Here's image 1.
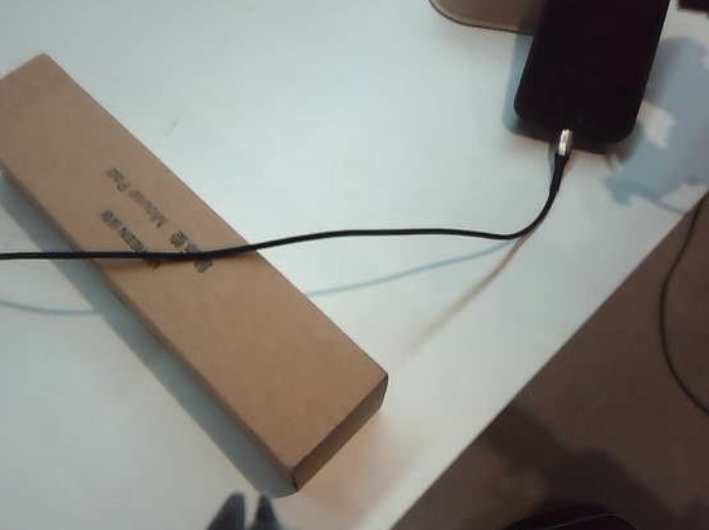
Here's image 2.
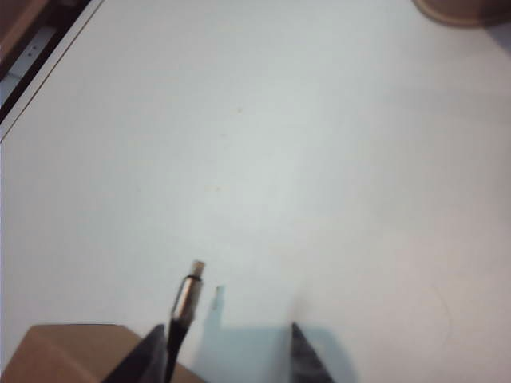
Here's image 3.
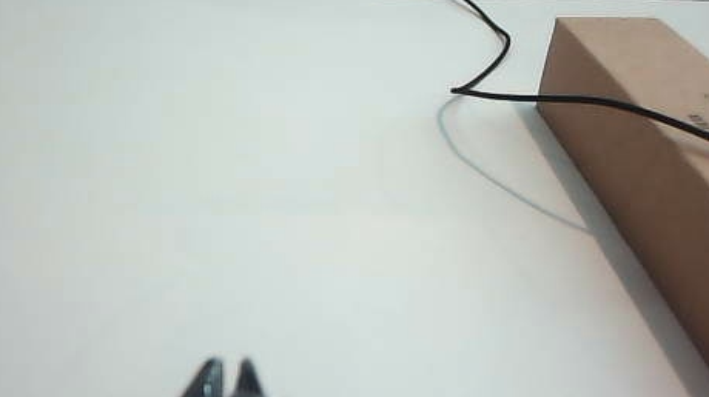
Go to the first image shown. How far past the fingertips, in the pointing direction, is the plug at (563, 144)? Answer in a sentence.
The approach depth from the fingertips to the plug at (563, 144) is about 33.1 centimetres.
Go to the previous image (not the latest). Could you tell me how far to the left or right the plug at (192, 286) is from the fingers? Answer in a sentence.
The lateral move that lines the hand up with the plug at (192, 286) is 2.0 centimetres to the left.
